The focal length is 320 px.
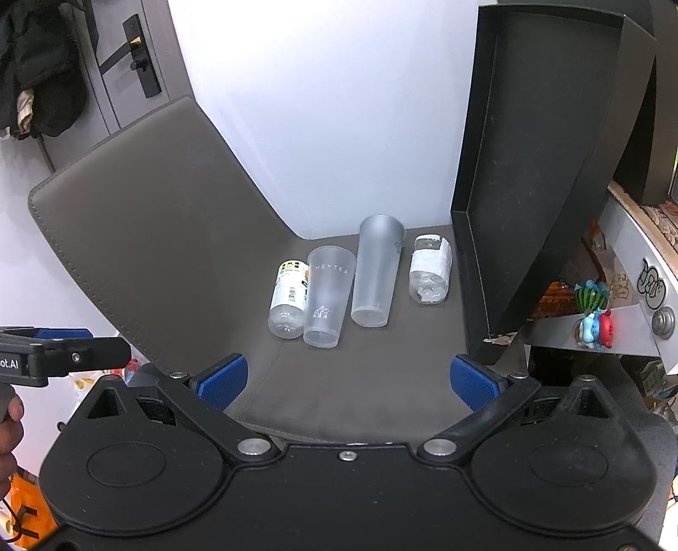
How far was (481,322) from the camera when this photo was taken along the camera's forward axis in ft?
1.46

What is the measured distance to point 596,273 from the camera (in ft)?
1.09

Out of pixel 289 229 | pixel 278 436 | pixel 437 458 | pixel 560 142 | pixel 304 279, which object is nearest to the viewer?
pixel 437 458

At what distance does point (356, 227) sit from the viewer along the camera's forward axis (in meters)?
0.71

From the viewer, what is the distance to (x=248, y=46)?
432 millimetres

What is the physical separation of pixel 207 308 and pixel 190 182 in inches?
8.28

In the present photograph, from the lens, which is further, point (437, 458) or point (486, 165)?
point (486, 165)

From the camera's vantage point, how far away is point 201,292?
0.45 metres

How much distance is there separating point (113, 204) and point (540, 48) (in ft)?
1.83

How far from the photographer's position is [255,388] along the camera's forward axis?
0.45 meters

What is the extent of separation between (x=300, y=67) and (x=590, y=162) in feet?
1.62

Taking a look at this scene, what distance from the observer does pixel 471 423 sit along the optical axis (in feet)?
0.22

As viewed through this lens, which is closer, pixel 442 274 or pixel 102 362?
pixel 102 362

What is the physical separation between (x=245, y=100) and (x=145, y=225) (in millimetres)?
325

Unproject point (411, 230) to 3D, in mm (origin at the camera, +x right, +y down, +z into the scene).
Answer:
(133, -124, 650)

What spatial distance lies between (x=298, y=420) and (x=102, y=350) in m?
0.31

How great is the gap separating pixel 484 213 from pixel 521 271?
0.653 feet

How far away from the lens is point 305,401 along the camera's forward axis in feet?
1.38

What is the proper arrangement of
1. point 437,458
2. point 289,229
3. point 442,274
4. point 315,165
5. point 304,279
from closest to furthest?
point 437,458
point 442,274
point 304,279
point 315,165
point 289,229

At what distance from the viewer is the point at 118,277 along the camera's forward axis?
0.32 metres

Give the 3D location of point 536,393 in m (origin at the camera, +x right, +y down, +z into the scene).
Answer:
(0.056, 0.031, 0.079)

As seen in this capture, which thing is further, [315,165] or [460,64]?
[315,165]

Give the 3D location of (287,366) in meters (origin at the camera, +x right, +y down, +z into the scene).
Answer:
(-0.092, 0.117, 0.469)
